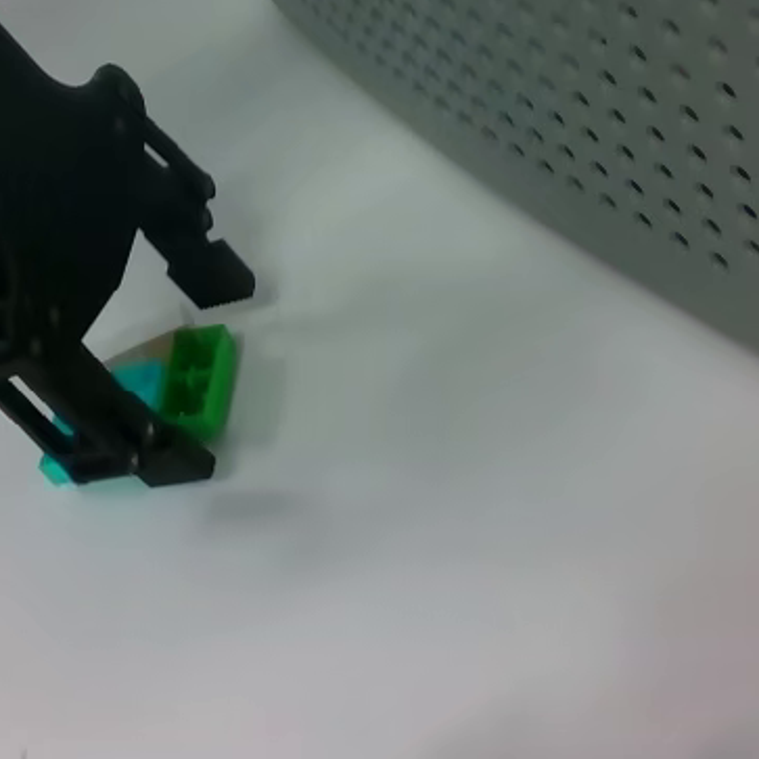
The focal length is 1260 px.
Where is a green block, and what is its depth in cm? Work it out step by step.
Pixel: (203, 360)
Edges: (166, 374), (233, 388)
Span in pixels = sqrt((233 - 166)^2 + (388 - 374)^2) = 68 px
Actual span ≈ 1.9 cm
Depth = focal length * actual span / span in pixels = 1260 * 1.9 / 68 = 35.2 cm
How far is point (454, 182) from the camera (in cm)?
36.4
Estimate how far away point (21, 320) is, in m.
0.270
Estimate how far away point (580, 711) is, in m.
0.254
